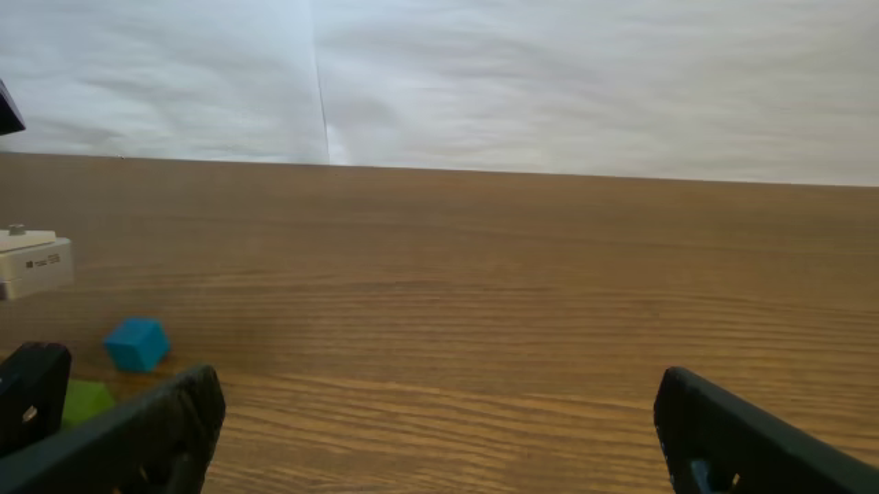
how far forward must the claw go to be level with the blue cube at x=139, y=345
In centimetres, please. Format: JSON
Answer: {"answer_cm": 17.1}
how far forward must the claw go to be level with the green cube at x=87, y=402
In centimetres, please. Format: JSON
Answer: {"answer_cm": 11.8}
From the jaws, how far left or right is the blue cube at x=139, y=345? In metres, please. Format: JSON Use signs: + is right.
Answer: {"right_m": -0.215}
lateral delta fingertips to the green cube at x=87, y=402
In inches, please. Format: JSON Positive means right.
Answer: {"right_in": -8.5}
